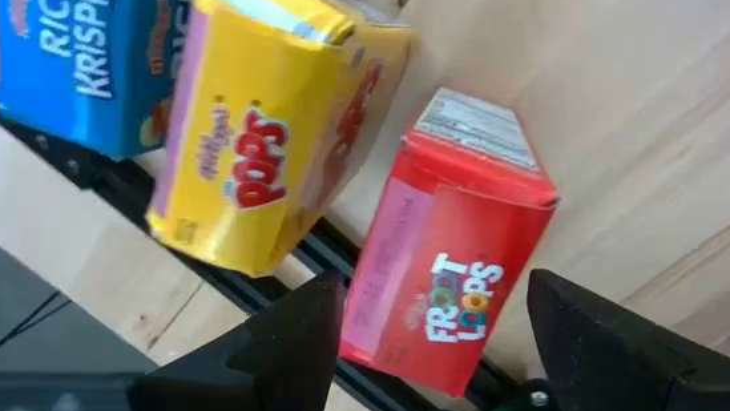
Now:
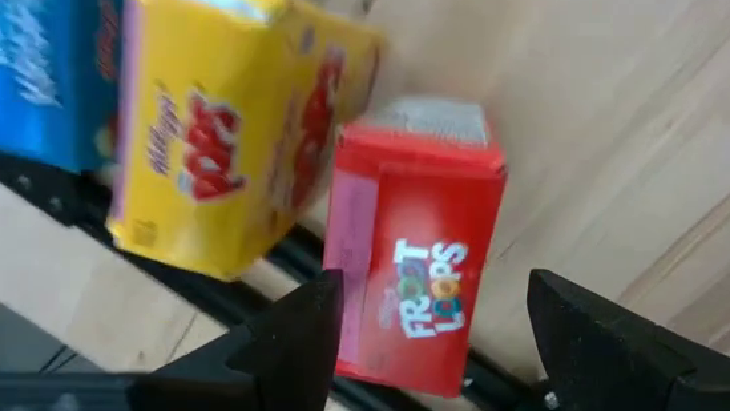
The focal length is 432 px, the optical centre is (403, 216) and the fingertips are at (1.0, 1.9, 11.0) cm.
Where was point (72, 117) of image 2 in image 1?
[120, 109]
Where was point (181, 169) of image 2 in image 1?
[228, 177]
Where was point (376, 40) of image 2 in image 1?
[410, 39]
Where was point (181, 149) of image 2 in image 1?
[229, 158]
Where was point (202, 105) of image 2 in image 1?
[255, 120]
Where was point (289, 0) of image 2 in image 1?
[350, 26]
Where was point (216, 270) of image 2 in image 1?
[247, 268]
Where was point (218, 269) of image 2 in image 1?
[250, 268]
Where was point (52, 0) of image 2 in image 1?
out of view
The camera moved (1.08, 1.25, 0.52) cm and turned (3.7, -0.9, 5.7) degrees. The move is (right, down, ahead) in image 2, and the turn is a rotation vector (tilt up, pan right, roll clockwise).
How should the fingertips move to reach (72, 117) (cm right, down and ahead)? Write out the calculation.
Match in image 1: (120, 109)
Lens distortion: small
With the camera's turn undone = (120, 109) rotated by (-3.7, 0.9, -5.7) degrees = (125, 167)
Parallax in x = 125 - 72 = 53 px
Pixels from centre = 125 - 403 = -278 px
Depth = (focal length · move right - pixels from centre · move ahead) / parallax = (432 · 1.08 - (-278) · 0.52) / 53 = (466.56 - (-144.56)) / 53 = 611.12 / 53 = 11.5 cm
Right of the camera = (x - centre x) · depth / focal length = (72 - 403) · 11.5 / 432 = -8.8 cm
Down from the camera = (y - centre y) · depth / focal length = (117 - 216) · 11.5 / 432 = -2.6 cm
From the fingertips = (right, down, depth) - fingertips = (-8.8, -2.6, 11.5) - (1.0, 1.9, 11.0) = (-9.8, -4.5, 0.5) cm
Between the fingers? no
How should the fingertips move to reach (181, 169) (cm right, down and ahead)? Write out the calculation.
Match in image 1: (228, 177)
Lens distortion: small
With the camera's turn undone = (228, 177) rotated by (-3.7, 0.9, -5.7) degrees = (235, 222)
Parallax in x = 235 - 181 = 54 px
Pixels from centre = 235 - 403 = -168 px
Depth = (focal length · move right - pixels from centre · move ahead) / parallax = (432 · 1.08 - (-168) · 0.52) / 54 = (466.56 - (-87.36)) / 54 = 553.92 / 54 = 10.3 cm
Right of the camera = (x - centre x) · depth / focal length = (181 - 403) · 10.3 / 432 = -5.3 cm
Down from the camera = (y - centre y) · depth / focal length = (169 - 216) · 10.3 / 432 = -1.1 cm
From the fingertips = (right, down, depth) - fingertips = (-5.3, -1.1, 10.3) - (1.0, 1.9, 11.0) = (-6.3, -3.0, -0.7) cm
Between the fingers? no
